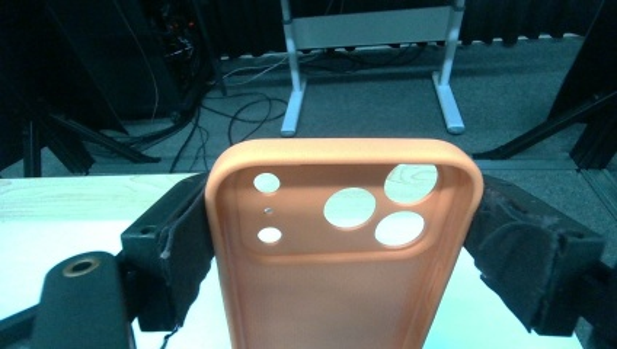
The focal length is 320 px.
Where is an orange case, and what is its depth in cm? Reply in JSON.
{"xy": [326, 288], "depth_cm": 10.2}
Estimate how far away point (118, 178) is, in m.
0.460
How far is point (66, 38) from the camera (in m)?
1.091
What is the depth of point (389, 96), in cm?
163.0
